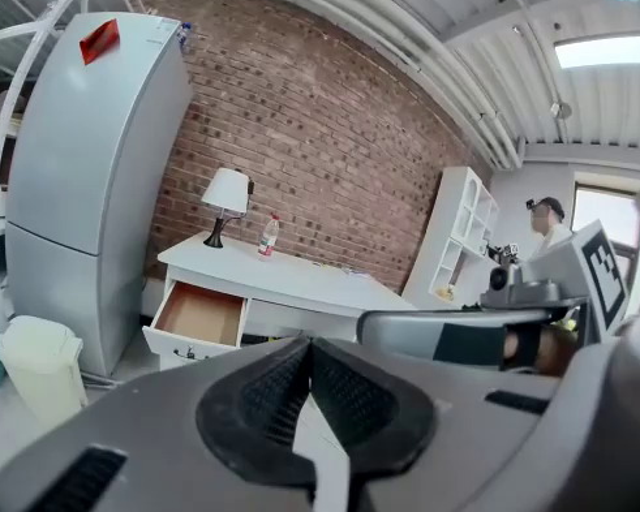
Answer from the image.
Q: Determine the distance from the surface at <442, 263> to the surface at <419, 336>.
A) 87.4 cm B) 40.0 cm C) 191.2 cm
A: C
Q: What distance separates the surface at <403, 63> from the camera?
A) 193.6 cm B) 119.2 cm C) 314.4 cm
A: B
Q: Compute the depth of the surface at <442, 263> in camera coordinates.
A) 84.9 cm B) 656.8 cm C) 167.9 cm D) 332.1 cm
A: C
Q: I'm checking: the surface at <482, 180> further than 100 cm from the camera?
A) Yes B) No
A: A
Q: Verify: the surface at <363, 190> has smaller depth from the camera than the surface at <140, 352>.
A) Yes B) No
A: B
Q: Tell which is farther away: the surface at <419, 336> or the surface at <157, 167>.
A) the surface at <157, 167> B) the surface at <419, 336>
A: A
